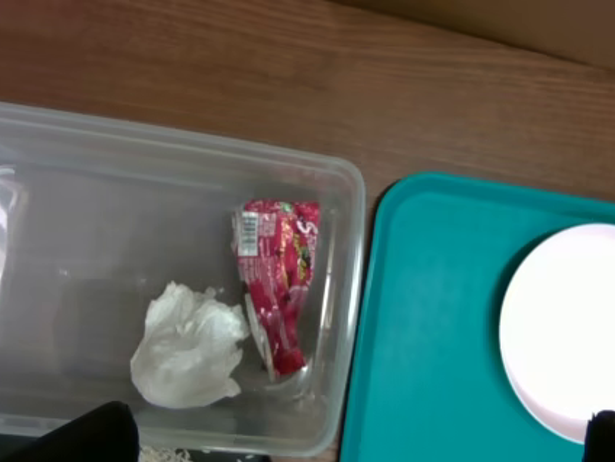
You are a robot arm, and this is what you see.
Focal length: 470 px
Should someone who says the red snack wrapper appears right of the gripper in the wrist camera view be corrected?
Yes.
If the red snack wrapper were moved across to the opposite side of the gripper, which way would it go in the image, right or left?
Right.
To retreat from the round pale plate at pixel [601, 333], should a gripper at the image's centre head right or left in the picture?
Left.
